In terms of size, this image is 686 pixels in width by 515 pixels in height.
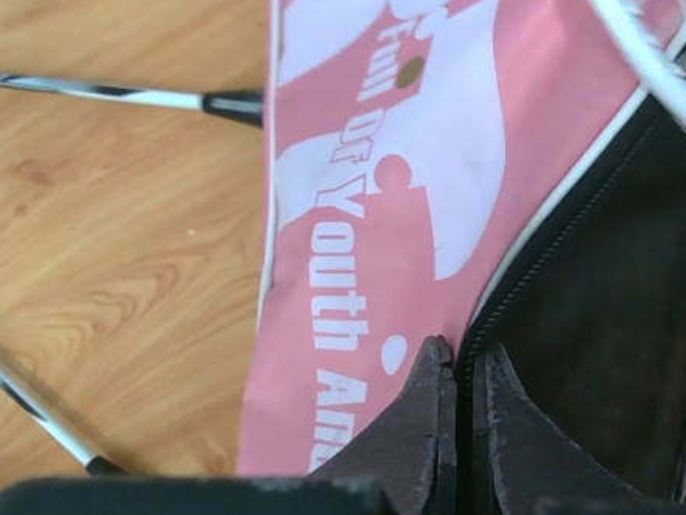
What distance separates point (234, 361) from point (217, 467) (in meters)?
0.053

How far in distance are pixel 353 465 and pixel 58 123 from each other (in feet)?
1.099

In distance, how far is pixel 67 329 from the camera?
0.373 m

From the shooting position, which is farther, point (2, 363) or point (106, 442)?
point (2, 363)

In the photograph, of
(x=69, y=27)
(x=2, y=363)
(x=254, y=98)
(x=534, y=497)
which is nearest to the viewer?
(x=534, y=497)

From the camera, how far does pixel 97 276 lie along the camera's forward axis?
1.194 ft

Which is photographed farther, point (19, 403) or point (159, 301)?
point (19, 403)

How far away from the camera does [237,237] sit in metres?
0.329

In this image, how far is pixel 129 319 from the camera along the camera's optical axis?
14.06 inches

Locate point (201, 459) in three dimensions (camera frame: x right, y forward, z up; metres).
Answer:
(-0.067, 0.343, -0.099)

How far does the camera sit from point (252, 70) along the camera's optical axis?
1.056 feet

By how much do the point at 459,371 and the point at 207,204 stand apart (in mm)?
236

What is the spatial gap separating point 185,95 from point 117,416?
0.537 feet

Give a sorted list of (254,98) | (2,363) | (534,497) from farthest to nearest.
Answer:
(2,363)
(254,98)
(534,497)

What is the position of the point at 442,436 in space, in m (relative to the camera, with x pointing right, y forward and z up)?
(0.013, 0.089, -0.024)

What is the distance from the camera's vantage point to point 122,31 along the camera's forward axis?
13.84 inches

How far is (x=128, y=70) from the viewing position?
0.351 metres

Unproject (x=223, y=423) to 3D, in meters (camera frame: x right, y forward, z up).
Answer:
(-0.056, 0.337, -0.080)

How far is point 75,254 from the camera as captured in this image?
369 millimetres

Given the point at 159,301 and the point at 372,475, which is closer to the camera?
the point at 372,475

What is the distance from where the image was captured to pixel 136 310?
35.5 cm

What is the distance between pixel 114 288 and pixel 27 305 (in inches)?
2.20

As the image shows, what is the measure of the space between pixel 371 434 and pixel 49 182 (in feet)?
1.071
